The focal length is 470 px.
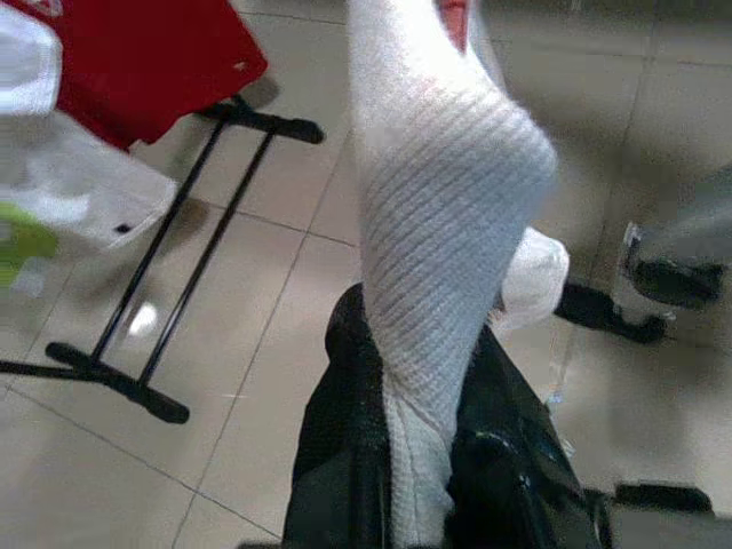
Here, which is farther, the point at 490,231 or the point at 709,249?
the point at 709,249

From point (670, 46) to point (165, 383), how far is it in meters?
1.228

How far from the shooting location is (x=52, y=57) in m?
0.541

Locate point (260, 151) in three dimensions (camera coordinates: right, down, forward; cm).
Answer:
(-25.8, -27.4, 106.0)

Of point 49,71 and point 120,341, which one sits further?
point 120,341

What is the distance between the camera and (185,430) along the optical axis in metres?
0.920

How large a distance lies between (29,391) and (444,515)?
4.212ft

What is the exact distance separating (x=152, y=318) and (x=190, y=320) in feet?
0.319

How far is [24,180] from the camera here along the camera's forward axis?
25.86 inches

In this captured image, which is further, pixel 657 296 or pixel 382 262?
pixel 657 296

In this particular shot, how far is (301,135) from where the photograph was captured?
103.7cm

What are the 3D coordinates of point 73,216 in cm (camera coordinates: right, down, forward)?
(-48.1, -8.9, 74.3)

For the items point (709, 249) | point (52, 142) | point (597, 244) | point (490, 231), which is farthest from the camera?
point (597, 244)

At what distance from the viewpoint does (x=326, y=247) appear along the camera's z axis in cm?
95.8

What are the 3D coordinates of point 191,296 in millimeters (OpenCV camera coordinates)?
(-388, 53, 993)

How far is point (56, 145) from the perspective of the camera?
0.651 meters

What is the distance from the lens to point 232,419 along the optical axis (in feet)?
2.966

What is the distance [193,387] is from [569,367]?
71.2 centimetres

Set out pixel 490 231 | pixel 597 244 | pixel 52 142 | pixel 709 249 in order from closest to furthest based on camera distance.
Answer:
pixel 490 231 < pixel 709 249 < pixel 52 142 < pixel 597 244

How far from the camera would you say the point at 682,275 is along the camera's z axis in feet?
1.626

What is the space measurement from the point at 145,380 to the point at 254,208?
426 millimetres

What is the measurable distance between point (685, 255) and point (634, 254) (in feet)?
0.233

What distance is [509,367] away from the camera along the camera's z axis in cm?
7.0
